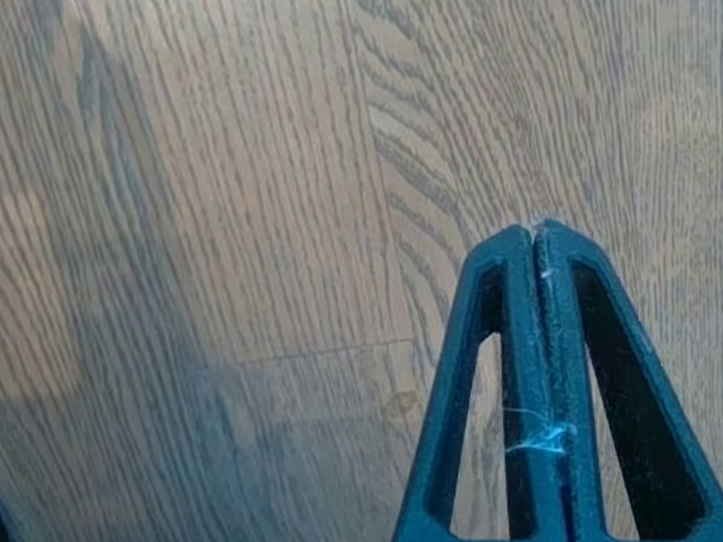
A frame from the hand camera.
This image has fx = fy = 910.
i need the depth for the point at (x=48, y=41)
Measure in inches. 18.0in
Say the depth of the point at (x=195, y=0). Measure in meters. 0.442m
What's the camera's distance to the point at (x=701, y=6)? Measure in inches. 16.3in
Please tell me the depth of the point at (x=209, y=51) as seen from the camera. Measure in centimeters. 45.1cm
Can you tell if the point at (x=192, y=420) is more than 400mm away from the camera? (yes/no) Yes
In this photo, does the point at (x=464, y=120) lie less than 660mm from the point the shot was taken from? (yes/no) Yes
